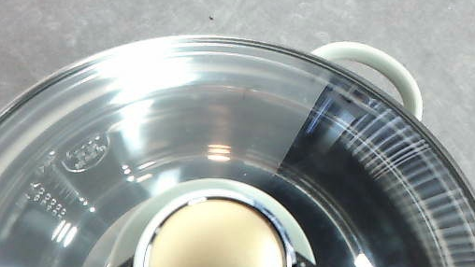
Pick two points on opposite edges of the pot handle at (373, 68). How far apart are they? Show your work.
Real size ~ 5.6 cm
Edge pixels: (332, 43), (421, 98)
Size in the image = sqrt((421 - 332)**2 + (98 - 43)**2) = 105 px
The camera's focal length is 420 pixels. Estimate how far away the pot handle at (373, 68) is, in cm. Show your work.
Depth = focal length * real size / size in the image = 420 * 5.6 / 105 = 22.4 cm
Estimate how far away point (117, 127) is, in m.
0.22
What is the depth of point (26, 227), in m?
0.21
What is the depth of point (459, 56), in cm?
38.0
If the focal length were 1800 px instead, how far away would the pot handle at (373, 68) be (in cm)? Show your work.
Depth = focal length * real size / size in the image = 1800 * 5.6 / 105 = 96.0 cm
